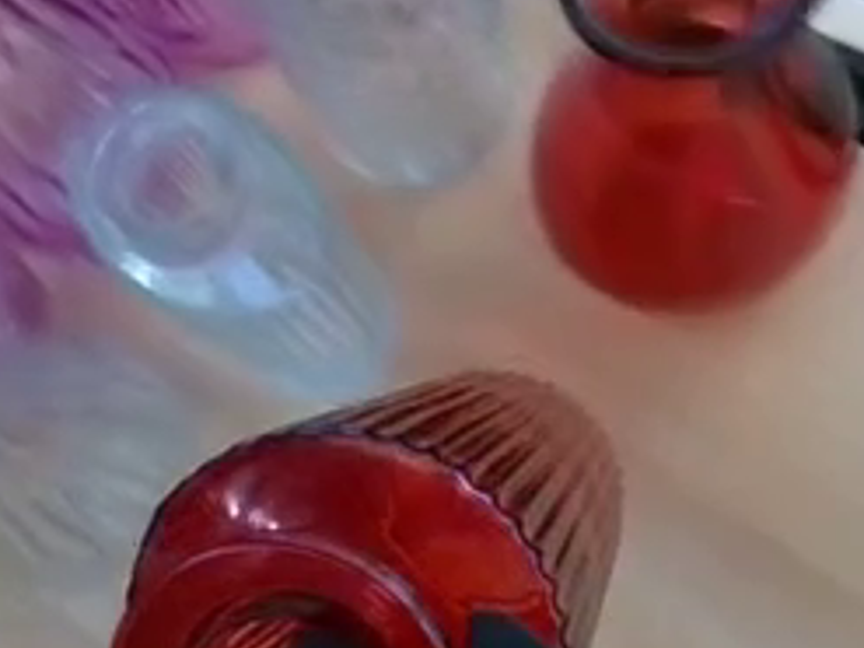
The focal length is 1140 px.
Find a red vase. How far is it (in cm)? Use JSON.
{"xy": [701, 113], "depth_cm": 20.0}
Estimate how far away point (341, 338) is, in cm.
29.1
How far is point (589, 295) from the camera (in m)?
0.28
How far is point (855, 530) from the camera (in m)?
0.25
